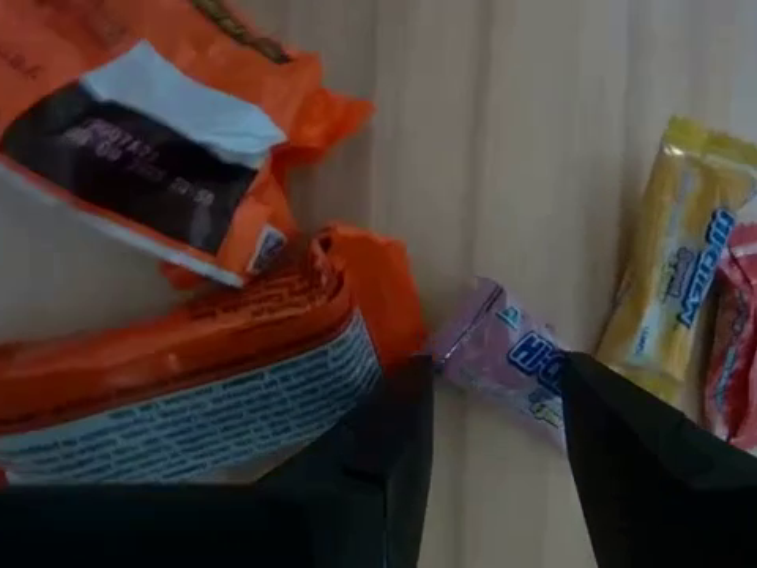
The z-distance from the camera to the yellow candy is eleven centimetres.
Aligning the claw with the yellow candy in the gripper's own frame takes five centimetres to the right and four centimetres up.
